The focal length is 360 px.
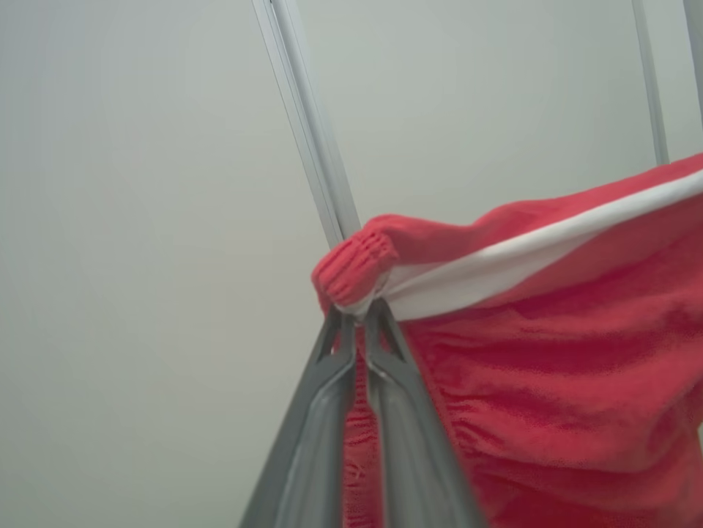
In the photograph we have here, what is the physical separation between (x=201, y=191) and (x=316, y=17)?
0.359 m

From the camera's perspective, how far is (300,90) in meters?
0.607

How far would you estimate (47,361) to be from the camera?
1.524 feet

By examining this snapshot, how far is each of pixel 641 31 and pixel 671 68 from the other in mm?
116

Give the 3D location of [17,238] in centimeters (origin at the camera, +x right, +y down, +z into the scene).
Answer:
(-41.5, -3.2, 44.8)

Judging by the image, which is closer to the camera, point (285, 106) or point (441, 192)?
point (285, 106)

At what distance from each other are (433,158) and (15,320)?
709 mm

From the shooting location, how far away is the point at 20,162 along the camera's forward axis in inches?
17.58

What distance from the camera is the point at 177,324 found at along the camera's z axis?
0.532 metres

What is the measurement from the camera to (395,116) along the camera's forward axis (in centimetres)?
68.7

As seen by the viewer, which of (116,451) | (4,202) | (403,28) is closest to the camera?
(4,202)

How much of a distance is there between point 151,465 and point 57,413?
0.144 m

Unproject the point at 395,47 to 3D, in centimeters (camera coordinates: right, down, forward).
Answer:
(8.3, -40.9, 68.5)

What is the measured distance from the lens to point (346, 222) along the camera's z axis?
2.142 ft

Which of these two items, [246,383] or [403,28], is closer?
[246,383]

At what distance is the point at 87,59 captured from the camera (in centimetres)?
47.3

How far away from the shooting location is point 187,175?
0.534 m
